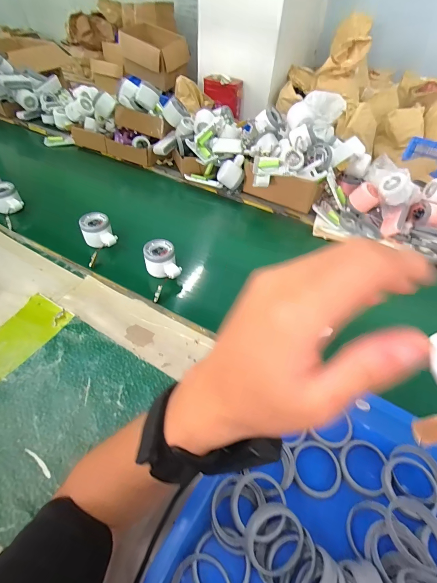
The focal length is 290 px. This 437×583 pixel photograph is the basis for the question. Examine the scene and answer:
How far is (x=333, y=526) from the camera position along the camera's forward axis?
318 mm

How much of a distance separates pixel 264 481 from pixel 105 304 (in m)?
0.360

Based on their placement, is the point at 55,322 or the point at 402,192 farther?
the point at 402,192

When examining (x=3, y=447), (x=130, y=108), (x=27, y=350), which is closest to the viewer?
(x=3, y=447)

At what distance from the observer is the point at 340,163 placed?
0.730 m

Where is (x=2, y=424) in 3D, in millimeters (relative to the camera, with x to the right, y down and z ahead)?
(-276, 171, 377)

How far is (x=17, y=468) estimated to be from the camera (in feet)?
1.137

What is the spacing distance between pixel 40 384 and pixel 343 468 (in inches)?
16.35

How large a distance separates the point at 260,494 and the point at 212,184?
69.0 cm

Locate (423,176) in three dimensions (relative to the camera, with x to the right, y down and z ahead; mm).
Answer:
(590, -330, 846)

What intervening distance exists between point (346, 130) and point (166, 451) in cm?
262.7

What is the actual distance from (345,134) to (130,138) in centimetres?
197.7

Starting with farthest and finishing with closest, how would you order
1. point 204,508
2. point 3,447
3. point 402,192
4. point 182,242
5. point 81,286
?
point 182,242 > point 402,192 > point 81,286 > point 3,447 > point 204,508

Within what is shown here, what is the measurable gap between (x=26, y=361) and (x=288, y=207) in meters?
0.641

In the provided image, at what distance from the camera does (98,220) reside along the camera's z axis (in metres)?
0.612

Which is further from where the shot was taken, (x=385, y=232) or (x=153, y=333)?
(x=385, y=232)

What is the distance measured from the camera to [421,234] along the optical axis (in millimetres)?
681

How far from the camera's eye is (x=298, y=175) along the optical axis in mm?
687

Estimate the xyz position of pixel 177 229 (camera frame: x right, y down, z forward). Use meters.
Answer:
(-0.166, -0.250, 1.195)

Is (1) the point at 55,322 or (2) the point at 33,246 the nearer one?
(1) the point at 55,322

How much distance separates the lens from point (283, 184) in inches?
29.08

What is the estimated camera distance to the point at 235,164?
2.491ft

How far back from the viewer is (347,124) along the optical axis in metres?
2.213
